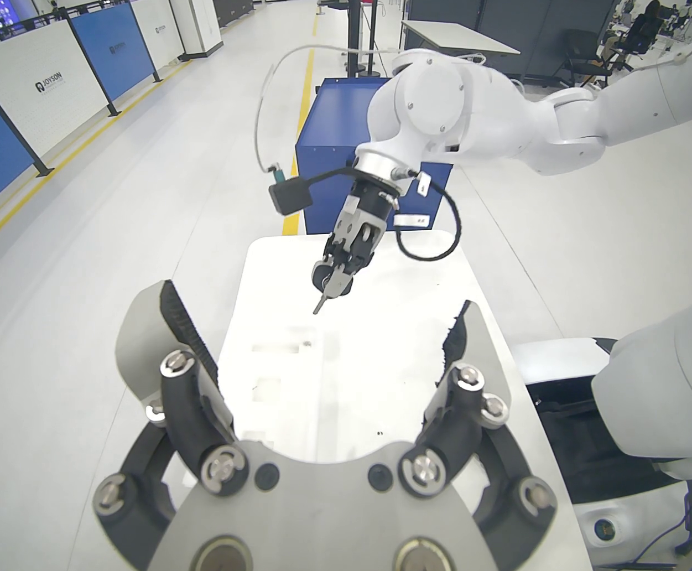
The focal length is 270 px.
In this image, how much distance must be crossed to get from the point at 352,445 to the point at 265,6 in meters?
9.209

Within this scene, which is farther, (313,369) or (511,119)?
(313,369)

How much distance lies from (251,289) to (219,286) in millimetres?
880

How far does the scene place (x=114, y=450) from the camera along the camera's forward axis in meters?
0.889

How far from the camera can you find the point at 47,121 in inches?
87.92

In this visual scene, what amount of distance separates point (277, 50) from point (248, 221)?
486.6cm

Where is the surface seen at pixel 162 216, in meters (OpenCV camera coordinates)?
(-1.307, -0.497, 1.775)

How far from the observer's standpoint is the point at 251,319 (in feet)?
1.938

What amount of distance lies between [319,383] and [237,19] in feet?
28.556

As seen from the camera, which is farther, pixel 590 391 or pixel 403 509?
pixel 590 391

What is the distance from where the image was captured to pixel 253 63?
4.194 m

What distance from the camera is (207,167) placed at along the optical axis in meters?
2.171

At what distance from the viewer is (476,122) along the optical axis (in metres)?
0.308

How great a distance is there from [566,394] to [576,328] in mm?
731

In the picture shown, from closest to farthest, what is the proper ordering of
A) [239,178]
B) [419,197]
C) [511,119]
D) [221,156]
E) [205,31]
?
1. [511,119]
2. [419,197]
3. [239,178]
4. [221,156]
5. [205,31]

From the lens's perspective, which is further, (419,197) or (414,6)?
(414,6)

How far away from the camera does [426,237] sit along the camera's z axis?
2.563ft

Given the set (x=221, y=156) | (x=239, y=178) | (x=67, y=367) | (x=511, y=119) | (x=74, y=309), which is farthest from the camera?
(x=221, y=156)

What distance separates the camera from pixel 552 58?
11.007 feet

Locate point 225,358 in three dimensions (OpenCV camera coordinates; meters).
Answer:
(-0.236, 0.143, 0.499)

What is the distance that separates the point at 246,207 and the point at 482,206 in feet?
5.468

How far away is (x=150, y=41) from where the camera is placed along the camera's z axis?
144.01 inches

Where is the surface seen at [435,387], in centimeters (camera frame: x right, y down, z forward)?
(17.0, 19.5, 50.9)
